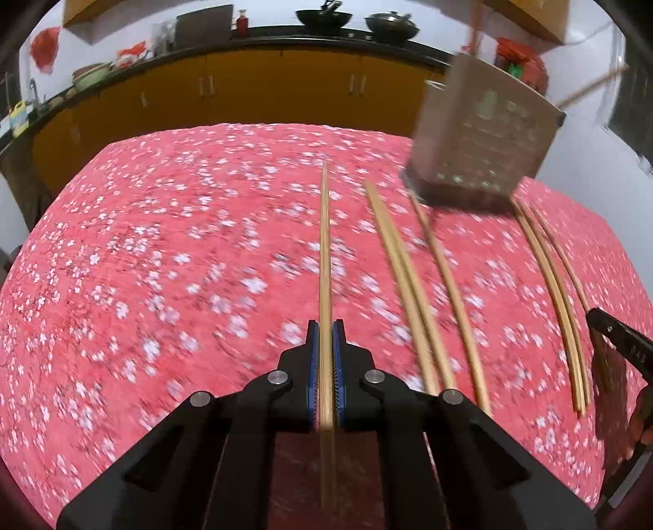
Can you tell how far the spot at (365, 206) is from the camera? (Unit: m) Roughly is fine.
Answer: 0.20
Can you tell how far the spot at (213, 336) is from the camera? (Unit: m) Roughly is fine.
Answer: 0.12
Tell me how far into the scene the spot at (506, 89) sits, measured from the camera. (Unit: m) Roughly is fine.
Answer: 0.12
